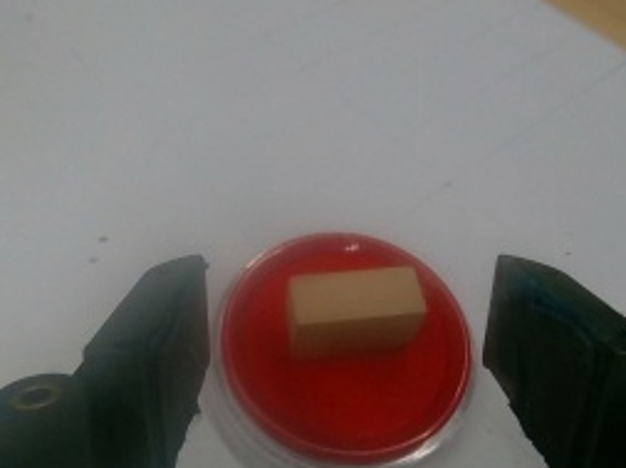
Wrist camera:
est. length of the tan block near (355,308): 3.7 centimeters
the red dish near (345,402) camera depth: 15.1 centimeters
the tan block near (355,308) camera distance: 14.0 centimeters
